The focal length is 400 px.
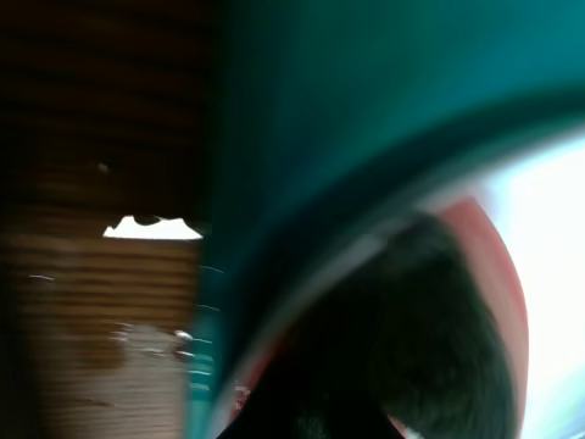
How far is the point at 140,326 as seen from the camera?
9.7 centimetres

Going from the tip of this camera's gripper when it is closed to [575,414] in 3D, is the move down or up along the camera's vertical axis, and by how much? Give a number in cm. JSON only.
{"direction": "down", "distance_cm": 4.4}

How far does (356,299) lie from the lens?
9.4 cm

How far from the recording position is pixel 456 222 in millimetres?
94

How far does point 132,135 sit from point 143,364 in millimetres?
63

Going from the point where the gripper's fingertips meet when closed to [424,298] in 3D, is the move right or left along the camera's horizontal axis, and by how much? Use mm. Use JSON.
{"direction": "right", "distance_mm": 30}

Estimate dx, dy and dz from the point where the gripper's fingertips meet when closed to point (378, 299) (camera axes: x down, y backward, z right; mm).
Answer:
(-15, 0, 17)

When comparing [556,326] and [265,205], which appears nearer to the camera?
[265,205]

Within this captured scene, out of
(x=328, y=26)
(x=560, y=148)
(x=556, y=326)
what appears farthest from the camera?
(x=556, y=326)

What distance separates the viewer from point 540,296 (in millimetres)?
112

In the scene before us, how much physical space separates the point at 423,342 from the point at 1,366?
0.103 meters

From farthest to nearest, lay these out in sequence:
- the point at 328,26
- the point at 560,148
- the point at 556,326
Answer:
1. the point at 556,326
2. the point at 560,148
3. the point at 328,26

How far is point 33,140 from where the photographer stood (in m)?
0.070

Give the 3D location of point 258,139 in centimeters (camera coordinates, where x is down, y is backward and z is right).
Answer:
(-1.5, -7.6, -0.6)

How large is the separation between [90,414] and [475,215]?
0.117m

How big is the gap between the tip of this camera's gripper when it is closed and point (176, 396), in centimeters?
4.4

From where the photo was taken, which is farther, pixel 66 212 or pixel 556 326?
pixel 556 326

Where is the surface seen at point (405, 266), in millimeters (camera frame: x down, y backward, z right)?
(11, -95, 28)

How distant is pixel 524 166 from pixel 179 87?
76mm

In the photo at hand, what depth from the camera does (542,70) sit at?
7.7 cm

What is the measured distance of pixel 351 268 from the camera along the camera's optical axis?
9.2 cm

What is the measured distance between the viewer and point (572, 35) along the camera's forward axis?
0.245ft

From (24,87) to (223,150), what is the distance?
0.107 feet

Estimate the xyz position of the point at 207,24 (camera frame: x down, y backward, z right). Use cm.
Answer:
(-3.1, -6.3, -1.3)

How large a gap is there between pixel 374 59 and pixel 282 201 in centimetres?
3.3

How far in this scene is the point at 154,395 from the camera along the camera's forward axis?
11.2cm
